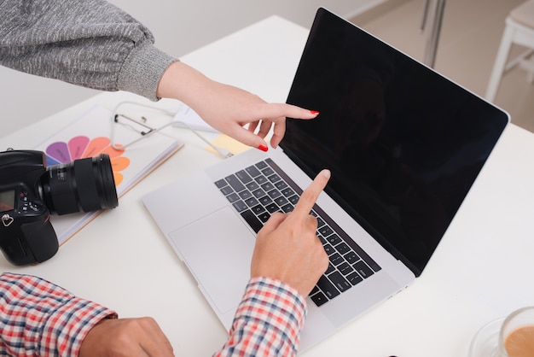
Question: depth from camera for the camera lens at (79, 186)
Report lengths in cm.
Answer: Seen from the camera, the camera lens at (79, 186) lies at a depth of 106 cm.

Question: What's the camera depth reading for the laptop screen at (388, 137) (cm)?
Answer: From the lens, the laptop screen at (388, 137) is about 99 cm away.

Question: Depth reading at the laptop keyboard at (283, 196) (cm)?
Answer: The range from the camera to the laptop keyboard at (283, 196) is 109 cm.

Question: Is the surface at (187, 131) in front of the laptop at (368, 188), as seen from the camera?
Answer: No

